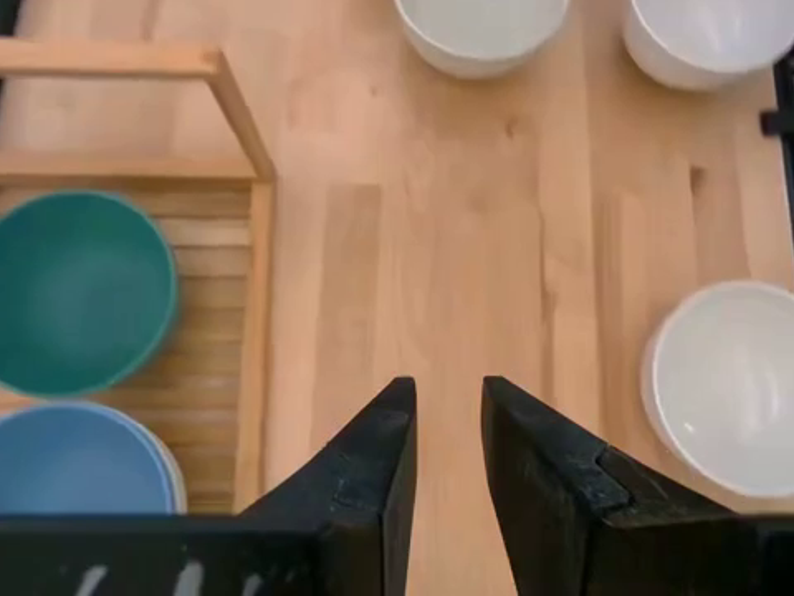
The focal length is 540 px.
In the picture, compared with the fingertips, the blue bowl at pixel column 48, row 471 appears lower.
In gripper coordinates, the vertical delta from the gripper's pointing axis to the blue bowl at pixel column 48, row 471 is 18.2 cm down.
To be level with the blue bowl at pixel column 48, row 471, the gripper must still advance 21.1 cm.
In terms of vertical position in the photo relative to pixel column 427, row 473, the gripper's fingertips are further up.
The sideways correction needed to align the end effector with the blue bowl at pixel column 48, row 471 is 26.3 cm to the left.
